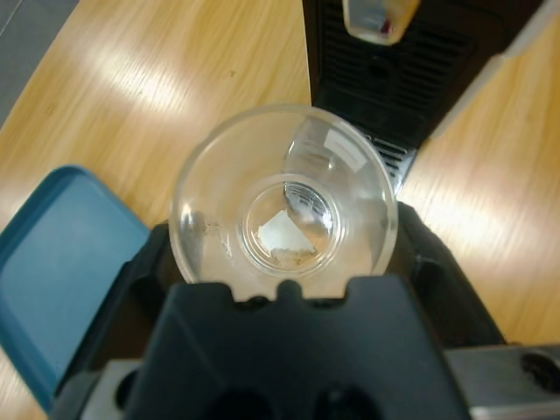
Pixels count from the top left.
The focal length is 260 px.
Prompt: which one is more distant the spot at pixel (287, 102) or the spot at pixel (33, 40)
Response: the spot at pixel (33, 40)

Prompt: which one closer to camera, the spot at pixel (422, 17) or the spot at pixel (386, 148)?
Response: the spot at pixel (422, 17)

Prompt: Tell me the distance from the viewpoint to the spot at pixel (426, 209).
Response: ~0.203 m

